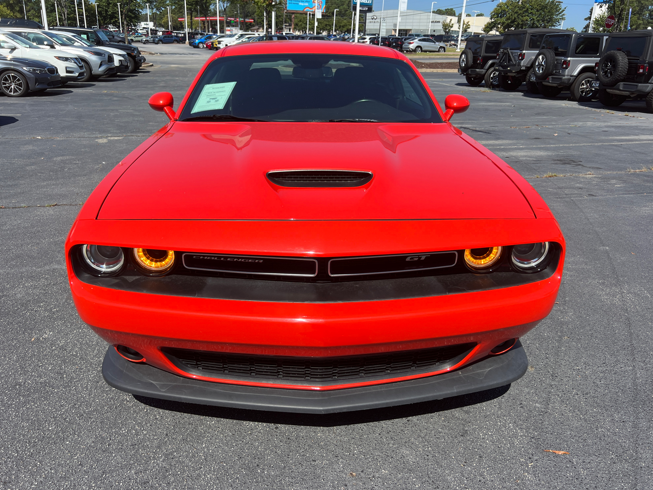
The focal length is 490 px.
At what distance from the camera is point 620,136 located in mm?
9399

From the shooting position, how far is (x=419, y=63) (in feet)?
103

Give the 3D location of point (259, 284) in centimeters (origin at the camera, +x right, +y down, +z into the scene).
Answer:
(-24, 14, 175)

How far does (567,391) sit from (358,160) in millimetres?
1487

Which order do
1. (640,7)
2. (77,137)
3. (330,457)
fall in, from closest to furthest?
1. (330,457)
2. (77,137)
3. (640,7)

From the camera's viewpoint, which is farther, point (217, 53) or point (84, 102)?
point (84, 102)

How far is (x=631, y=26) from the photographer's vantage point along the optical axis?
2077 inches

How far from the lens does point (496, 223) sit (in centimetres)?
179

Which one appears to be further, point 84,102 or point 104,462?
point 84,102

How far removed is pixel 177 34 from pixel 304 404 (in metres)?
87.6

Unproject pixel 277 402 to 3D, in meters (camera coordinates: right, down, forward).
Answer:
(-0.18, 0.57, 1.76)

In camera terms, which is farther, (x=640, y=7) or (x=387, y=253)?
(x=640, y=7)

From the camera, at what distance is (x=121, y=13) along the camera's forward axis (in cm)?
6675

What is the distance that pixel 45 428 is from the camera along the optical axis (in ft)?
6.68

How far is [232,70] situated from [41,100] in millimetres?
11405

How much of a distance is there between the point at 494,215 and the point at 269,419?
1254 mm

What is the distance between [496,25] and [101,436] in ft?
204

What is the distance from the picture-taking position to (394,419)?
2.12 m

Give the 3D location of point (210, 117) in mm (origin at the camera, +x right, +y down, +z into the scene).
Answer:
(-693, -765, 2923)

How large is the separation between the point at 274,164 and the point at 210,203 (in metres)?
0.38

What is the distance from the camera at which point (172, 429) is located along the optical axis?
6.73ft

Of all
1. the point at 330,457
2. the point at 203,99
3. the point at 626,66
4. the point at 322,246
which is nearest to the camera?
the point at 322,246

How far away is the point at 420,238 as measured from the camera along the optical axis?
1.69 meters
